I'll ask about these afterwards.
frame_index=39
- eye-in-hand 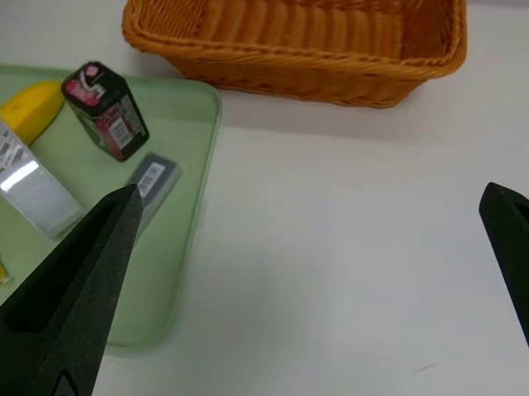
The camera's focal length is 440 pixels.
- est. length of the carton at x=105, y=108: 8.4 cm
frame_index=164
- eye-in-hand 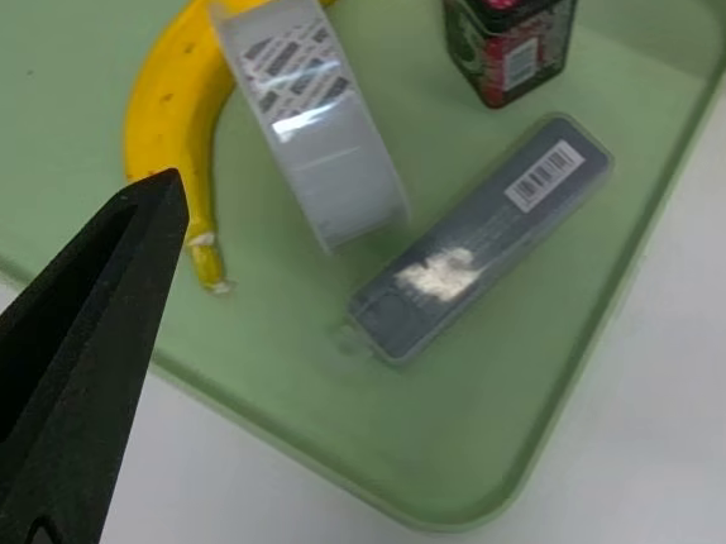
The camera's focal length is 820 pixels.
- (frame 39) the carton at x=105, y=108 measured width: 5.0 cm
